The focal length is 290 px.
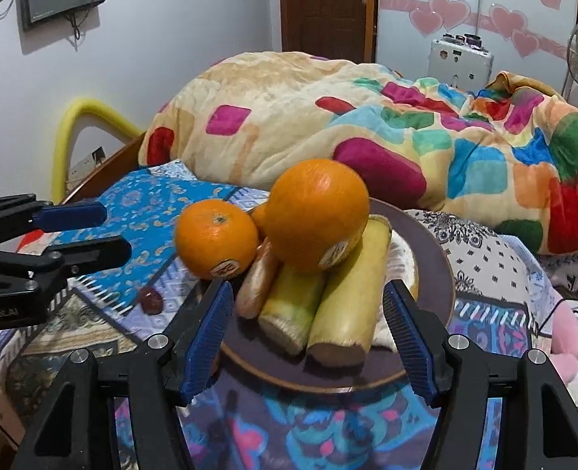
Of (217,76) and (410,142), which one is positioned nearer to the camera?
(410,142)

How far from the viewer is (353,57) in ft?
7.04

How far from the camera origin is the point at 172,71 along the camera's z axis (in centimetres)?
139.0

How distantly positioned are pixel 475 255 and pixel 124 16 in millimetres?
1614

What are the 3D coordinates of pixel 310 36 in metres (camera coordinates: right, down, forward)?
(0.171, -1.802, 2.164)

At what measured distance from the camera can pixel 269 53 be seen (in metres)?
0.78

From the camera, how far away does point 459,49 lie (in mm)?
1092

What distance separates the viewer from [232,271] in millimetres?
192

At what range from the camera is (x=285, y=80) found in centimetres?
68.3

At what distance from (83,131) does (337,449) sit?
55.40 inches

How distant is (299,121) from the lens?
1.692 ft

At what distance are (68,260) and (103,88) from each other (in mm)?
1358

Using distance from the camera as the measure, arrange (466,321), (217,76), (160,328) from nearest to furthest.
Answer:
(466,321), (160,328), (217,76)

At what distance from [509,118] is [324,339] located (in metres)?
0.85

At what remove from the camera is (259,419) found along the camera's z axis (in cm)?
14.9

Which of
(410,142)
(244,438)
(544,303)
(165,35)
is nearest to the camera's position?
(244,438)

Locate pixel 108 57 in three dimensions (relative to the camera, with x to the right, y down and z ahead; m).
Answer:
(-0.869, -0.807, 0.959)

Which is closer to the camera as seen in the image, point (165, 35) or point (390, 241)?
point (390, 241)

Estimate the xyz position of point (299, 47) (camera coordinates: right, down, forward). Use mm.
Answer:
(74, -1750, 2285)

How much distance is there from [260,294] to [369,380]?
0.08m

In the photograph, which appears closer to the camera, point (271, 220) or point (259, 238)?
point (271, 220)

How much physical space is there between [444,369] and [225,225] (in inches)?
6.31

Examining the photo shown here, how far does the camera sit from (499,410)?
0.13 metres
